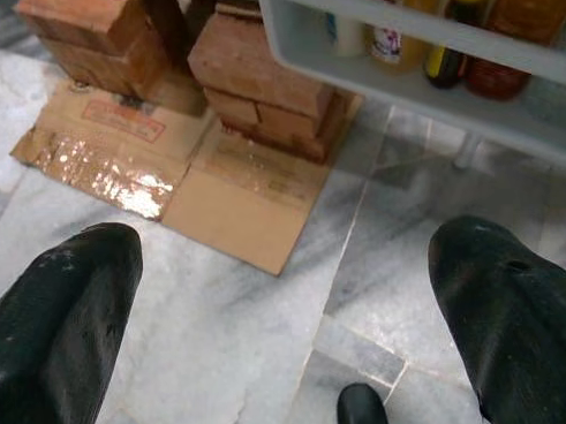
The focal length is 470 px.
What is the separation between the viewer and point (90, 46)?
0.767 metres

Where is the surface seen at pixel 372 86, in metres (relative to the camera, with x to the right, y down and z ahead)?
(0.094, -0.131, 0.500)

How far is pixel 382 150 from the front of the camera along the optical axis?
78.5 cm

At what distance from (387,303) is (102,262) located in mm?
659

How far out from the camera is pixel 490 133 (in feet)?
1.552

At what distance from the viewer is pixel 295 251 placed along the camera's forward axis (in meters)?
0.742

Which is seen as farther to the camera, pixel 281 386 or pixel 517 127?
pixel 281 386

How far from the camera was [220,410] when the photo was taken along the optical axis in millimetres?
673

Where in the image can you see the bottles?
(416, 4)

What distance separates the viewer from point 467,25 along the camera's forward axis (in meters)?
0.387

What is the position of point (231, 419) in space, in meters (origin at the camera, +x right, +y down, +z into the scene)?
(-0.076, 0.302, 0.667)

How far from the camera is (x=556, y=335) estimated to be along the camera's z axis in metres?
0.063

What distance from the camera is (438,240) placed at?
9.9 cm

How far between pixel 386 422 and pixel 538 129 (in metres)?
0.414

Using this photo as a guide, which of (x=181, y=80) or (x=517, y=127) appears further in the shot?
(x=181, y=80)

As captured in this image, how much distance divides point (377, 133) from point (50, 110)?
2.069ft

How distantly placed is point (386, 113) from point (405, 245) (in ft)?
0.773
